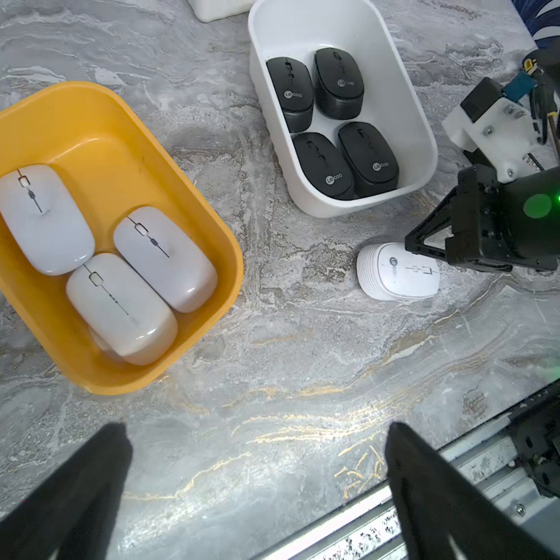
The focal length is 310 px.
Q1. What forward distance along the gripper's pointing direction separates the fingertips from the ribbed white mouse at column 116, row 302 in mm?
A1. Close to 174 mm.

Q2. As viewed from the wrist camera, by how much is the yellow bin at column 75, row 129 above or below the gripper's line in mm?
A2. Target offset 61 mm up.

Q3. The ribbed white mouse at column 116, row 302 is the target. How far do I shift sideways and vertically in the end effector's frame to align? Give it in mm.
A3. Move the gripper 127 mm left and 64 mm down.

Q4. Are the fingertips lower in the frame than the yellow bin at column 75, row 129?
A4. Yes.

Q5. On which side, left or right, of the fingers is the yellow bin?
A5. Left.

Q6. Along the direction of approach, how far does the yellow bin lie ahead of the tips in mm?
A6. The yellow bin: 281 mm.

